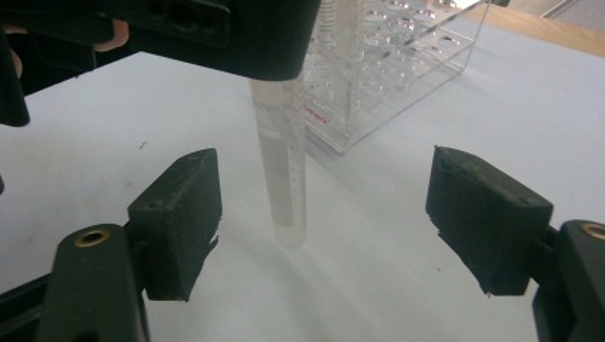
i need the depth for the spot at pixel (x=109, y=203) approximately 21.9 centimeters
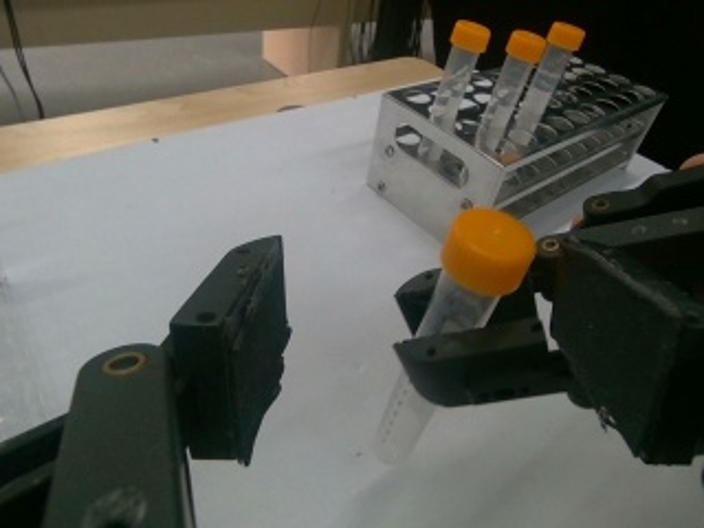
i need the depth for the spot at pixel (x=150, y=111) approximately 44.1 centimeters
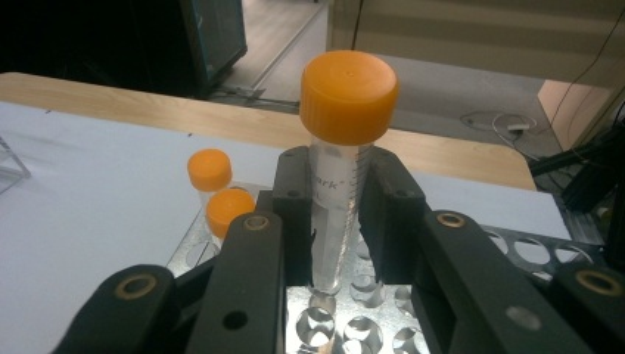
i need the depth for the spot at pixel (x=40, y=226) approximately 28.1 centimeters
